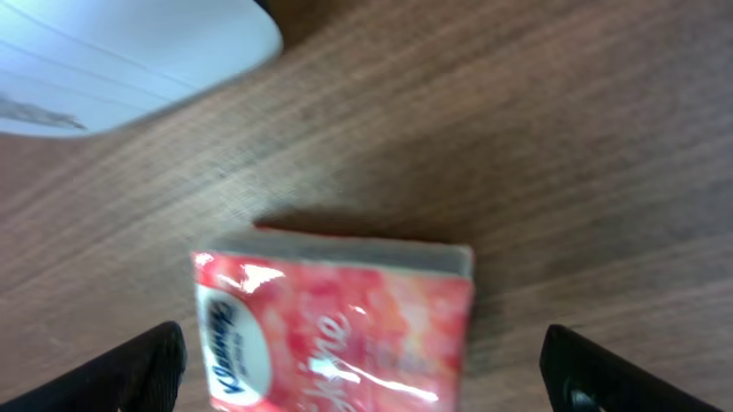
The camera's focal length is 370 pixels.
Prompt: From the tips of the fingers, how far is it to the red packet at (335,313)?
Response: around 12 millimeters

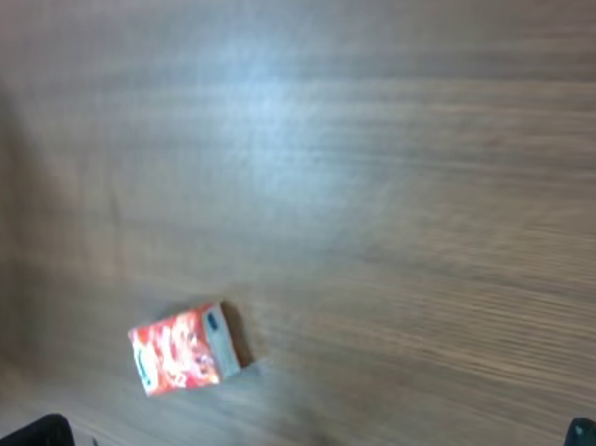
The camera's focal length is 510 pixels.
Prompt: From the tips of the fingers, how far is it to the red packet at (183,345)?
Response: around 258 millimeters

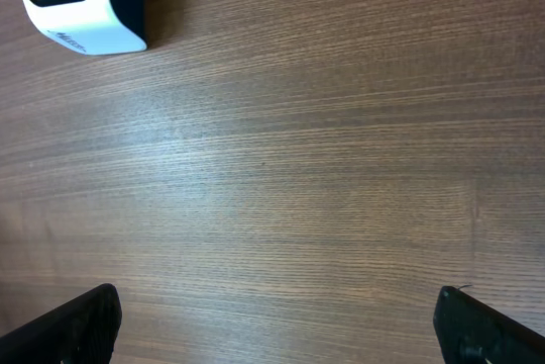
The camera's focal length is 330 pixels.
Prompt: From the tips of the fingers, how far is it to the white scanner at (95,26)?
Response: around 292 millimeters

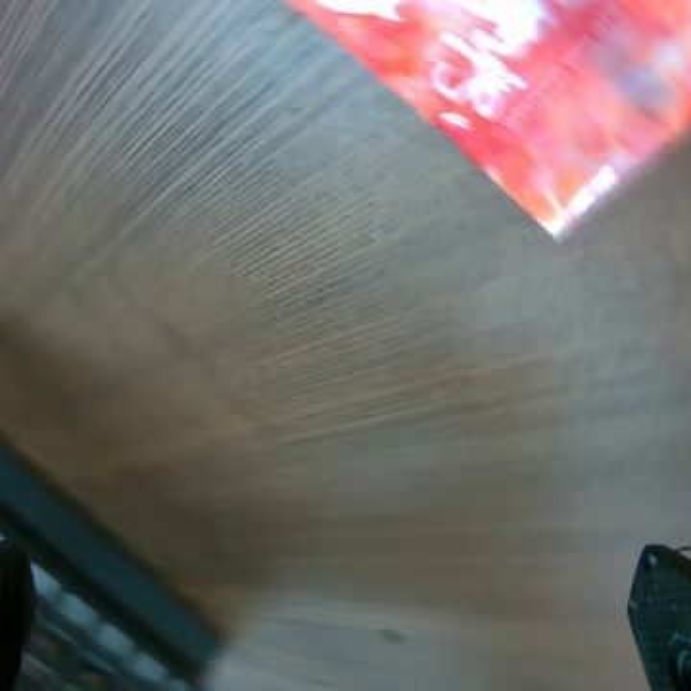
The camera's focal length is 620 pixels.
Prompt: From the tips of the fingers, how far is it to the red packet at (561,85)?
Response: around 85 millimeters

